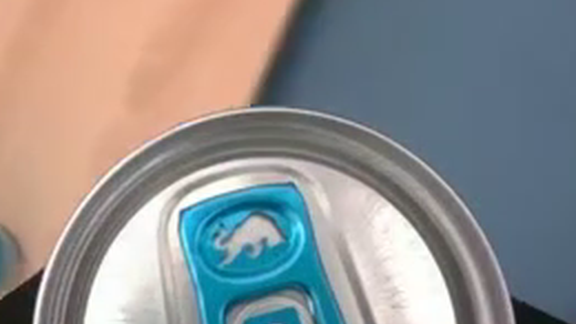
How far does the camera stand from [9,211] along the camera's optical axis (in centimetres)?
40.5

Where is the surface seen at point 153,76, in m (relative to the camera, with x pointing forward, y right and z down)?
(0.413, -0.079, -0.050)

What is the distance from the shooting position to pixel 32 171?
40.8 cm

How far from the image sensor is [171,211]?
8.5cm

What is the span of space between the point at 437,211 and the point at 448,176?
34.4 cm

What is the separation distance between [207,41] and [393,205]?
0.341 meters

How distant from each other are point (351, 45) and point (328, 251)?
370mm

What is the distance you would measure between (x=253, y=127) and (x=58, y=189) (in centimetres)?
34.2

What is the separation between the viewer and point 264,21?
414 millimetres

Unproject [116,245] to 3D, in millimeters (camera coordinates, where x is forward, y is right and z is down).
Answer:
(84, -21, 10)

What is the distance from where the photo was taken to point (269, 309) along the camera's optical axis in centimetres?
8.2

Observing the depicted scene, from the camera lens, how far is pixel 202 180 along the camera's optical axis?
86mm

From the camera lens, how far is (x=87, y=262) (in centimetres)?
8.2

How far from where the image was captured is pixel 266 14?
41.5 centimetres

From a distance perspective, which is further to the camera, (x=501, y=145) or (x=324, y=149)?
(x=501, y=145)

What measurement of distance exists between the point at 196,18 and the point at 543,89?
201 millimetres

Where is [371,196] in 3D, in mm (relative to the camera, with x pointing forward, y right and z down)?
(87, 9, 4)

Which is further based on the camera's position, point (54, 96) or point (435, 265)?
point (54, 96)

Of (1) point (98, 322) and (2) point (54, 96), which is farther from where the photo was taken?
(2) point (54, 96)

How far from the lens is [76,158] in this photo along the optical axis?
406 mm
